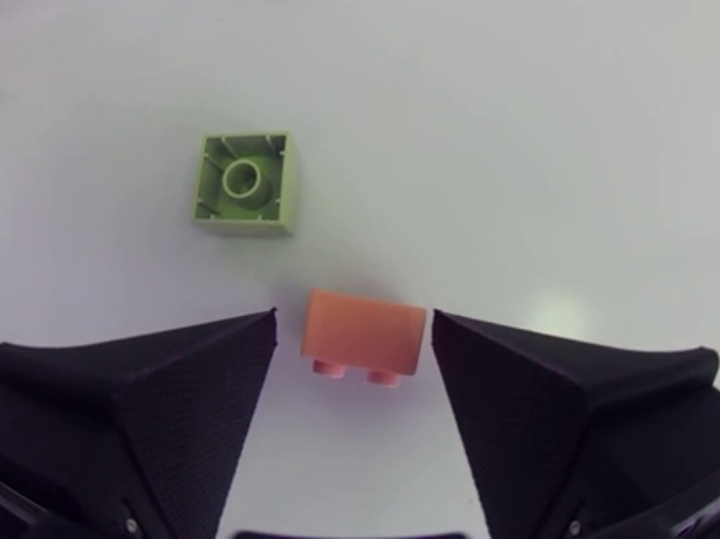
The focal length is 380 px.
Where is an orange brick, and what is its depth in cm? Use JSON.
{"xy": [364, 338], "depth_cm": 10.4}
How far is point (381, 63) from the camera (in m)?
0.152
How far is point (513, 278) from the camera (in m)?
0.131
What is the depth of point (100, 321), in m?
0.129
